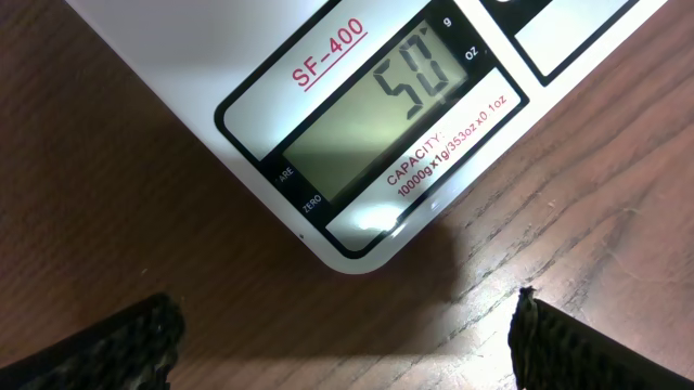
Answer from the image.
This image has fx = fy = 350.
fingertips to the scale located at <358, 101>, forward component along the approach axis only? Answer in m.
0.025
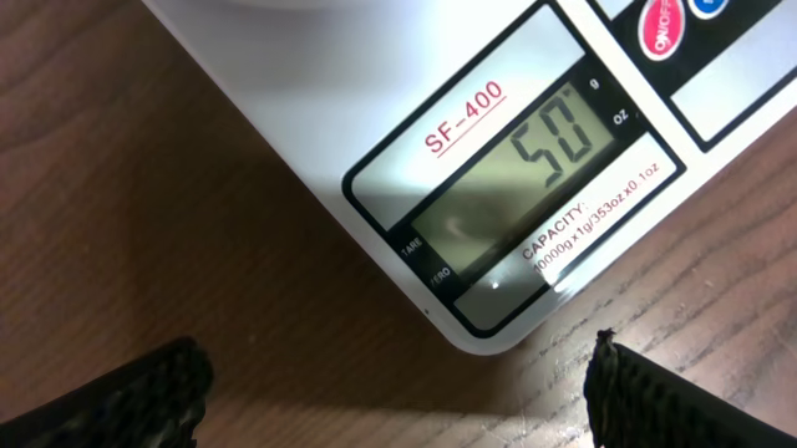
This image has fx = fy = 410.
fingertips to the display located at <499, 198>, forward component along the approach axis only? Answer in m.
0.023
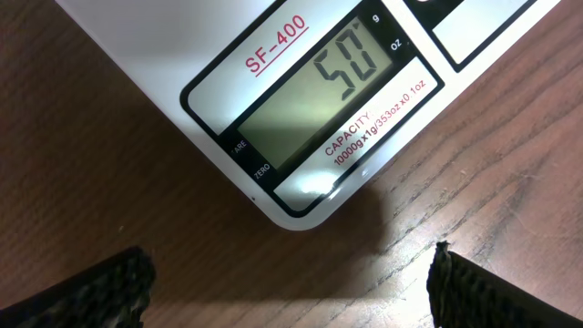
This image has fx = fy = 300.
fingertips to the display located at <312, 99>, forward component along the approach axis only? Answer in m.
0.024
